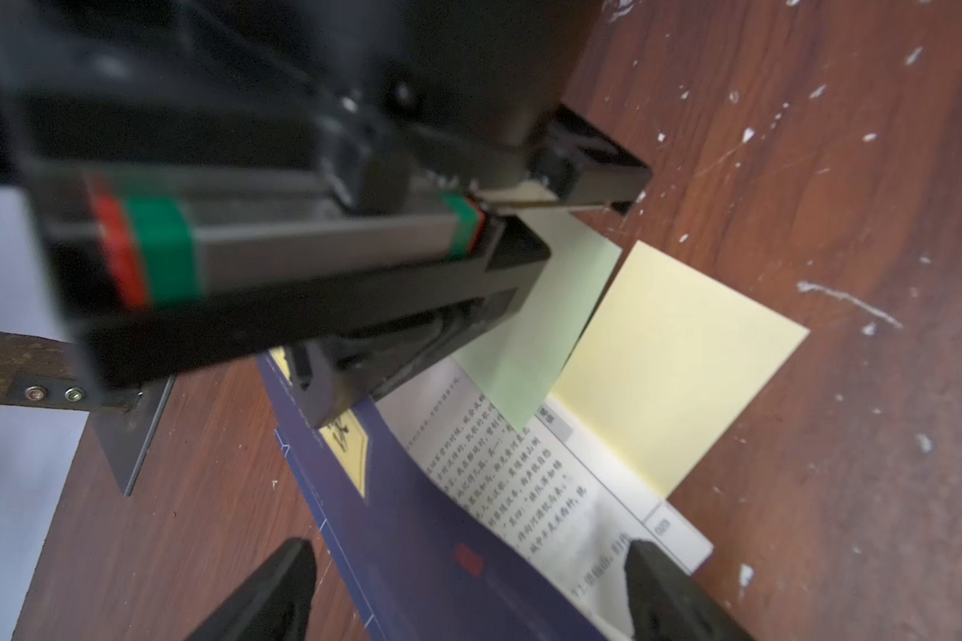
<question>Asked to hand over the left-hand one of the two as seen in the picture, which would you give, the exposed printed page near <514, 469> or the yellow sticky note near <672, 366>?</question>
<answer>The exposed printed page.</answer>
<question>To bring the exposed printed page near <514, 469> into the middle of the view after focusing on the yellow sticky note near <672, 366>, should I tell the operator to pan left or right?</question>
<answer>Left.</answer>
